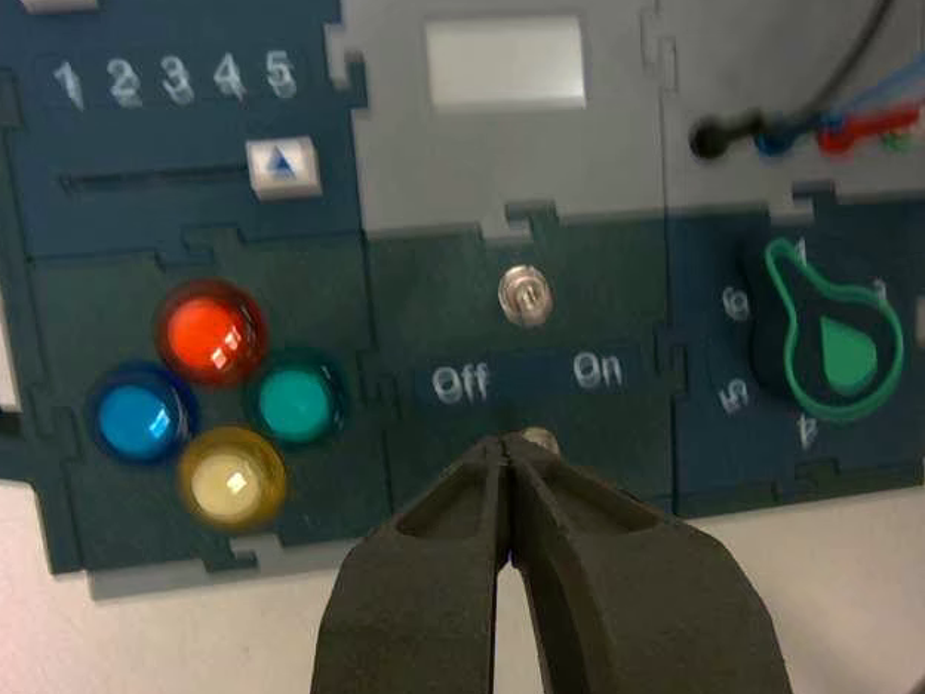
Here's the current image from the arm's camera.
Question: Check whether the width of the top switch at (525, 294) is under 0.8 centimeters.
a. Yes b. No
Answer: b

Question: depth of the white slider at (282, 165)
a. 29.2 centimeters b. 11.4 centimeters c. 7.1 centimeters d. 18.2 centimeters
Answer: d

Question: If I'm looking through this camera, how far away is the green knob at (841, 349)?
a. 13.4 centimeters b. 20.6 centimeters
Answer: b

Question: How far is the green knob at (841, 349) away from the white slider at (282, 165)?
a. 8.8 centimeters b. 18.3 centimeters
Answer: b

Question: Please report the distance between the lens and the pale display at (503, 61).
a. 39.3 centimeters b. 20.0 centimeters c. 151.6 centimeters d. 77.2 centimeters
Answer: b

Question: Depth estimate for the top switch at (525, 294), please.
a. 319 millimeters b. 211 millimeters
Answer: b

